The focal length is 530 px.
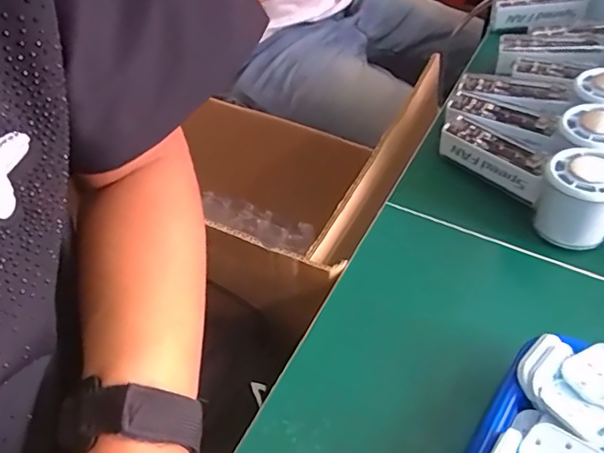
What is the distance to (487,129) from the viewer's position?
0.47m

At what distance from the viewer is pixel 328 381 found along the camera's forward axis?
35.3 cm

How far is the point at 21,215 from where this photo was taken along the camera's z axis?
7.84 inches

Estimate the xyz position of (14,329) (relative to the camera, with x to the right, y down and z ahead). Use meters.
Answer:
(-0.120, 0.043, 0.215)

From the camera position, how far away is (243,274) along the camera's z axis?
0.47 metres

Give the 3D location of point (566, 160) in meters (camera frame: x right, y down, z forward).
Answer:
(0.199, -0.050, 0.406)

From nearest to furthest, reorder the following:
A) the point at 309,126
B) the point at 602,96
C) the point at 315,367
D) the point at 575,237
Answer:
the point at 315,367 < the point at 575,237 < the point at 602,96 < the point at 309,126

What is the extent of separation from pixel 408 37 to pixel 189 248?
840 mm

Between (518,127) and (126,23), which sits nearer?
(126,23)

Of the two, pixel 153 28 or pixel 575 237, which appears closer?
pixel 153 28

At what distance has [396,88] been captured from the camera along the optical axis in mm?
806

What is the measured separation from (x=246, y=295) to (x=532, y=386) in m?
0.26

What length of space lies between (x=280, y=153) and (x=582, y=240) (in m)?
0.51

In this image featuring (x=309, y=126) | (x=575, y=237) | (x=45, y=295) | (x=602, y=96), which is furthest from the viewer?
(x=309, y=126)

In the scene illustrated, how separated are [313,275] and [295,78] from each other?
50.4cm

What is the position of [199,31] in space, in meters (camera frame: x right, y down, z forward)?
(-0.051, -0.098, 0.262)

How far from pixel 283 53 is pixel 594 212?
23.03 inches

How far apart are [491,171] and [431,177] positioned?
7.6 centimetres

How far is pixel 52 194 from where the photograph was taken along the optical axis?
0.668 feet

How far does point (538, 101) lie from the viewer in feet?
1.55

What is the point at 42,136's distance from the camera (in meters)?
0.19

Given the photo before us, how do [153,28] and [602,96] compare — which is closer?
[153,28]

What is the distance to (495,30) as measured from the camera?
0.64 m
